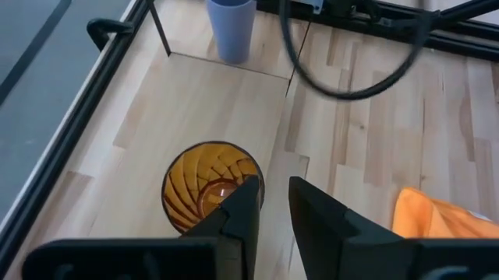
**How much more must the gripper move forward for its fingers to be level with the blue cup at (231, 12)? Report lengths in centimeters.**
29.4 cm

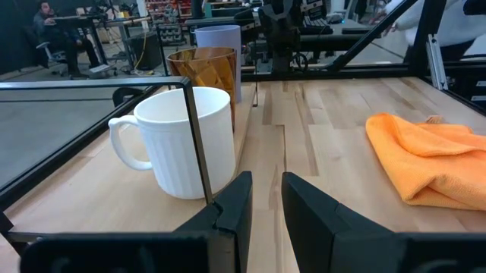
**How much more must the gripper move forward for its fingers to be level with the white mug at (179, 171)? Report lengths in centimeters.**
11.7 cm

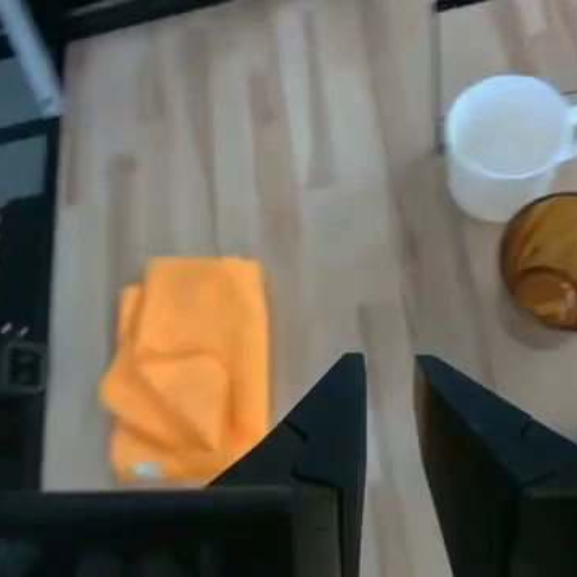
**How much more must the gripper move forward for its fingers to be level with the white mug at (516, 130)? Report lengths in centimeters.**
31.2 cm

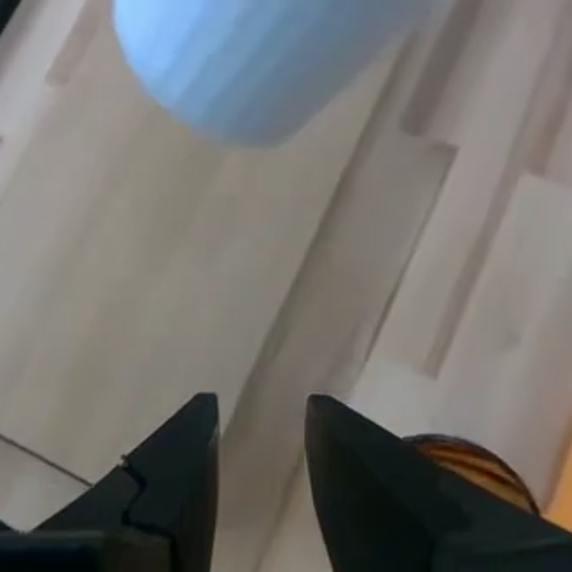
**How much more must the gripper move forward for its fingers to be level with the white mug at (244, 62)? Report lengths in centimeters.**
8.1 cm

